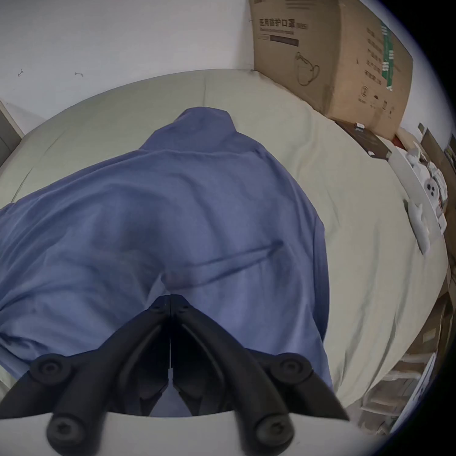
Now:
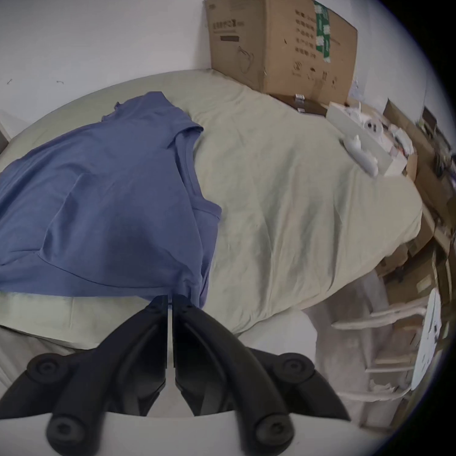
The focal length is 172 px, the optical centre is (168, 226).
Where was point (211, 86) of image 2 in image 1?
[270, 99]
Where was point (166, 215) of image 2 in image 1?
hidden
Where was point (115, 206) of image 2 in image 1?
hidden
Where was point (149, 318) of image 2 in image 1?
on the gripper
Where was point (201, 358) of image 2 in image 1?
on the gripper
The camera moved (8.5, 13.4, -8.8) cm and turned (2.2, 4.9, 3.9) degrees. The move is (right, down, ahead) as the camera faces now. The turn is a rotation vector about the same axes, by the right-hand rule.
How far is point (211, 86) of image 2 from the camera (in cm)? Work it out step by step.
Same point in image 1: (270, 99)
Lens distortion: too large to triangulate
Estimated depth ~ 48.7 cm
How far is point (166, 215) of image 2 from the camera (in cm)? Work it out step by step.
Same point in image 1: hidden, so can't triangulate
Estimated depth ~ 19.9 cm
